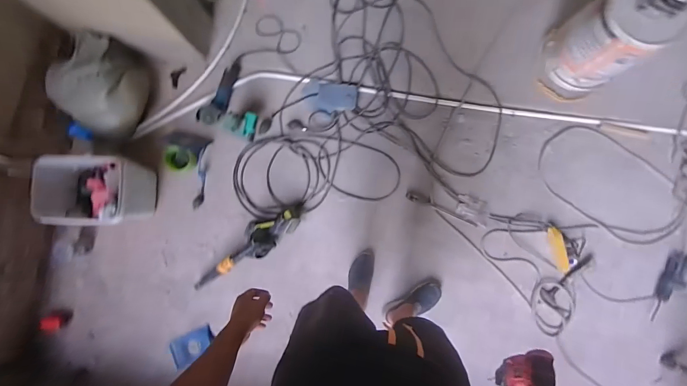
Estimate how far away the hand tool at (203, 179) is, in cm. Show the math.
Opposite edges: (205, 146), (197, 208)
Real size across the line of sight: about 30.5 cm
Apparent size = sqrt((205 - 197)^2 + (208 - 146)^2) = 63 px
Focal length: about 330 px
Depth = focal length * real size / apparent size = 330 * 30.5 / 63 = 159.8 cm
